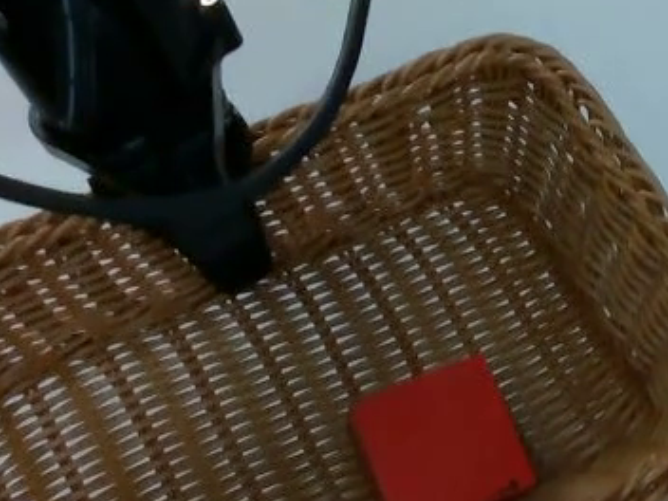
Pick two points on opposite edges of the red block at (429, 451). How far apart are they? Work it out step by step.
Actual size ≈ 6.5 cm
Endpoints: (373, 473), (511, 419)
Size in pixels = √((511 − 373)² + (473 − 419)²) = 148 px
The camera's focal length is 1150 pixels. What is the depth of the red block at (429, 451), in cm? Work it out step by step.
Depth = focal length × actual size ÷ size in pixels = 1150 × 6.5 ÷ 148 = 50.5 cm
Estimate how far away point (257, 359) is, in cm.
56.7
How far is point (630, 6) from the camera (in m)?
0.727
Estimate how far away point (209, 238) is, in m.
0.433
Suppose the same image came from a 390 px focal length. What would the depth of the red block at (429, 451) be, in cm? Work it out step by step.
Depth = focal length × actual size ÷ size in pixels = 390 × 6.5 ÷ 148 = 17.1 cm
